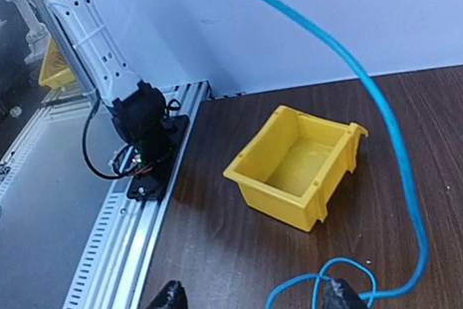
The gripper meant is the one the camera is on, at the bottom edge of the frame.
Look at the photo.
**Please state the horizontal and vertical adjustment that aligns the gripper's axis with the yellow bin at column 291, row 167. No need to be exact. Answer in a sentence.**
Move 0.06 m to the right and 0.18 m down.

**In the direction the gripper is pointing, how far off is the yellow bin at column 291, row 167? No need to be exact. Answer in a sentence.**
It's 0.36 m.

